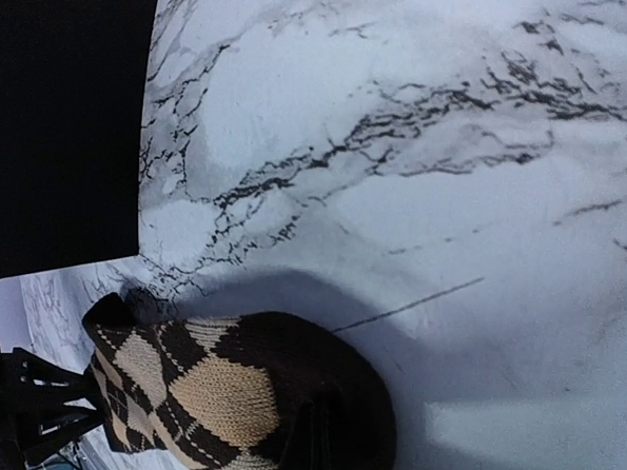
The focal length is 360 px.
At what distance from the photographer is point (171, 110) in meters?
0.13

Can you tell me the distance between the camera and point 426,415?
0.08 metres

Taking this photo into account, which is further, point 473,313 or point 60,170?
point 60,170

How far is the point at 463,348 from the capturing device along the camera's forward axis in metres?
0.07

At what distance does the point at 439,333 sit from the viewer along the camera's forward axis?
0.07 m

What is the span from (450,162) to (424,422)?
0.202 feet

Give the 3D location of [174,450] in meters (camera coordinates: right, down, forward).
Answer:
(-0.064, 0.100, 0.140)

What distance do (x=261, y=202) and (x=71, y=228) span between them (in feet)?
0.30

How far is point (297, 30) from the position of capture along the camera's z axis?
0.09m

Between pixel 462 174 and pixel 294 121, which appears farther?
pixel 294 121

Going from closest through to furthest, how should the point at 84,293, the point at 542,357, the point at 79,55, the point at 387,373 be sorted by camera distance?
the point at 542,357 < the point at 387,373 < the point at 79,55 < the point at 84,293

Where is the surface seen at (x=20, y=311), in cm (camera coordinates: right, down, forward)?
(-62.4, 16.4, 58.9)

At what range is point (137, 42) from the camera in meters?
0.13

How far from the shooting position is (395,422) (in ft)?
0.28

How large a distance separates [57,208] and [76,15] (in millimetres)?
80

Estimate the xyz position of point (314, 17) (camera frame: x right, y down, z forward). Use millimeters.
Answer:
(0, -57, 84)

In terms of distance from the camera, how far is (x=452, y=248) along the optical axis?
7.1cm

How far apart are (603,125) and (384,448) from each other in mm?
89

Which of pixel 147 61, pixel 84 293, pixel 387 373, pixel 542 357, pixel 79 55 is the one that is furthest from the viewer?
pixel 84 293

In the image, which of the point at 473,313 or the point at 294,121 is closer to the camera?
the point at 473,313

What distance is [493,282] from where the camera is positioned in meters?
0.07

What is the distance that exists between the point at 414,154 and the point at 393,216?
1.4 cm

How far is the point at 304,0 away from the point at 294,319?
0.290 feet
